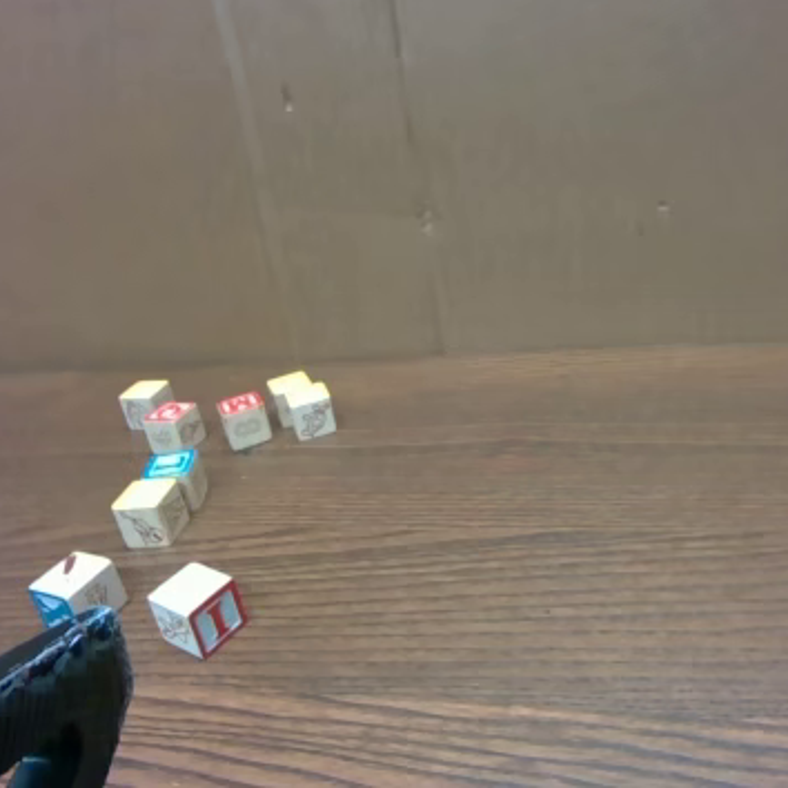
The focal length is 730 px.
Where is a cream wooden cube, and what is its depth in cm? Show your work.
Location: (150, 513)
Opposite edges: (140, 482), (161, 545)
Apparent span = sqrt((161 - 140)^2 + (545 - 482)^2) = 66 px
True span ≈ 4.1 cm
Depth = focal length * true span / apparent span = 730 * 4.1 / 66 = 45.3 cm
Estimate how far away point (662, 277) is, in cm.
58.9
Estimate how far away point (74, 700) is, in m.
0.08
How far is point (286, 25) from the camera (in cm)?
55.7
